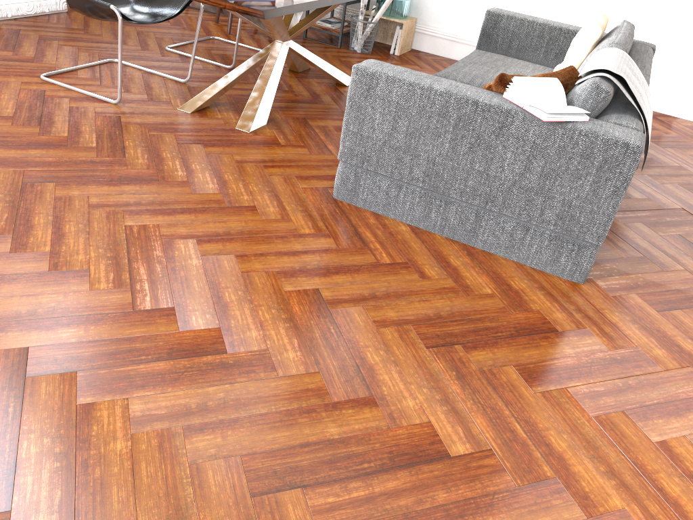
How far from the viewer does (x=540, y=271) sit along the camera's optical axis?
104 inches

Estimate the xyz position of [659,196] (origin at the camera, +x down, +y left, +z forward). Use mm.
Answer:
(-465, -1888, 3620)

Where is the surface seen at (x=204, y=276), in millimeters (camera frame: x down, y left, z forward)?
(13, 534, 2248)

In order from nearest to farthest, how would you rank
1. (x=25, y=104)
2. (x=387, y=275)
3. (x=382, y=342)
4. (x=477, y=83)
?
1. (x=382, y=342)
2. (x=387, y=275)
3. (x=25, y=104)
4. (x=477, y=83)

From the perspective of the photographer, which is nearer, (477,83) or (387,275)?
(387,275)

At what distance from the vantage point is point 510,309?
236 centimetres

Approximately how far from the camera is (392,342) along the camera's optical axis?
2.08 meters

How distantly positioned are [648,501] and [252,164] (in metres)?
2.32

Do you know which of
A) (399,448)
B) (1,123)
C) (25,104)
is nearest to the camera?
(399,448)

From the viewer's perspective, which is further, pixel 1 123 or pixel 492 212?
pixel 1 123

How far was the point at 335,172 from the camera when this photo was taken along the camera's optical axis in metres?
3.20

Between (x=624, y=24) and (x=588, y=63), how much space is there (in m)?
1.53

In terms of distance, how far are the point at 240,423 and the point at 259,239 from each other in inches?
39.9

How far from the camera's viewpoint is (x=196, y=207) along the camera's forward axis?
105 inches

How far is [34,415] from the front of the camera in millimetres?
1608

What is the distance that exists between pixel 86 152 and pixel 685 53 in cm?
479

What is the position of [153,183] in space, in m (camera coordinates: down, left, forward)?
(-0.42, 0.90, 2.81)

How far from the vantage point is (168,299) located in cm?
210

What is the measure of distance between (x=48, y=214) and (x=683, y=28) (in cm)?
506

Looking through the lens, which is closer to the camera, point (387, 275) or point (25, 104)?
point (387, 275)

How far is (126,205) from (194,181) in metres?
0.39

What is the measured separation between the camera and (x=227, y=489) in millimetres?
1505

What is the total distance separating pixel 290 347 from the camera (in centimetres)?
199
